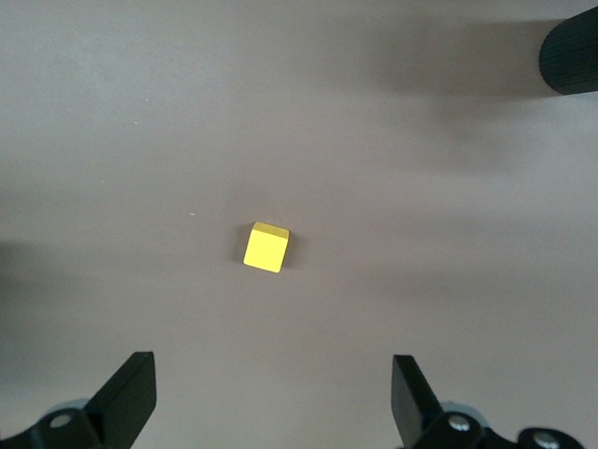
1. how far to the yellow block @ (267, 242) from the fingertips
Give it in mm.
370 mm.
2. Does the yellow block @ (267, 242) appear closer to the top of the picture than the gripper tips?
Yes.
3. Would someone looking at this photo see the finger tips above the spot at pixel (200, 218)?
No.
